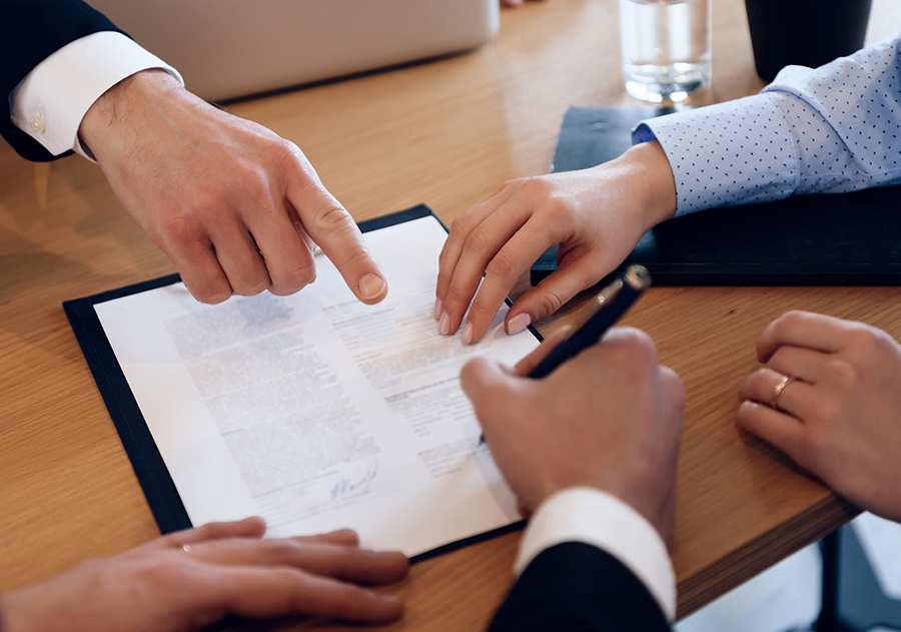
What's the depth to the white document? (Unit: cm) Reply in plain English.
59.7 centimeters.

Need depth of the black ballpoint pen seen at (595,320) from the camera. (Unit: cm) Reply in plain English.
Its depth is about 51.0 centimeters.

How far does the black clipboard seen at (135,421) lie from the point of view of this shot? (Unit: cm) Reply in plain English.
Estimated at 60.4 centimeters.

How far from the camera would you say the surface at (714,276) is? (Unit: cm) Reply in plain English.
Roughly 65.2 centimeters from the viewpoint.

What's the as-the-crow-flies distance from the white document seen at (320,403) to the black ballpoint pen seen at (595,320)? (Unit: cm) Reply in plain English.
I get 17.4 centimeters.

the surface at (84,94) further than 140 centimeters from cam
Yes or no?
No.

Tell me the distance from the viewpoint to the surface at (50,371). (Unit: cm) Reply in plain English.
Somewhere near 65.3 centimeters.

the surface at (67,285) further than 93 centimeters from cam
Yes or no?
No.

